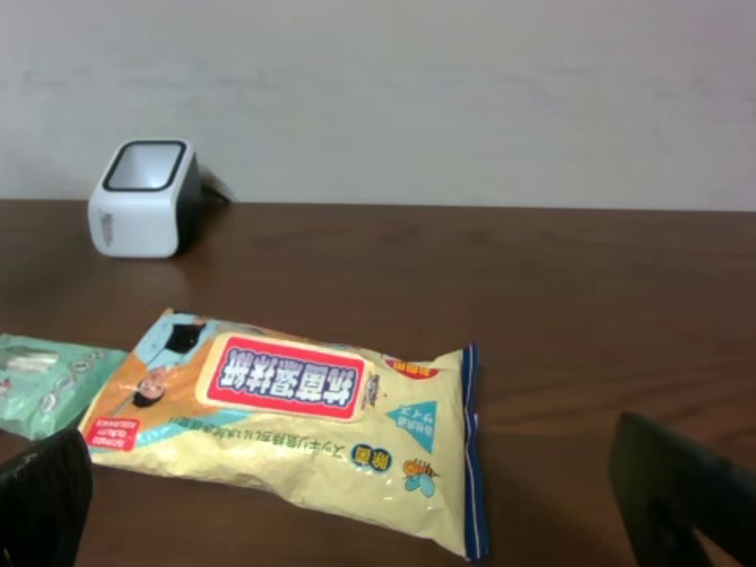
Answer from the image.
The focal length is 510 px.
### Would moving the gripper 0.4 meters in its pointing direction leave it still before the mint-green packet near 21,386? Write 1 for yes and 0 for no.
0

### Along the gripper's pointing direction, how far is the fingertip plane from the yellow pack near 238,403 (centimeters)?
About 14.7 centimeters.

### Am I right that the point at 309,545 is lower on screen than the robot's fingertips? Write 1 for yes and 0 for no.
1.

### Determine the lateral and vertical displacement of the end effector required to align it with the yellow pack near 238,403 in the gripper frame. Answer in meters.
0.053 meters to the left; 0.100 meters down.

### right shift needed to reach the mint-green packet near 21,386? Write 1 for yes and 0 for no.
0

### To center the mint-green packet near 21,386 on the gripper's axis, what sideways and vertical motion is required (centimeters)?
19.1 centimeters to the left; 11.2 centimeters down.

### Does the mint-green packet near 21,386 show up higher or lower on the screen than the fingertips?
Higher.

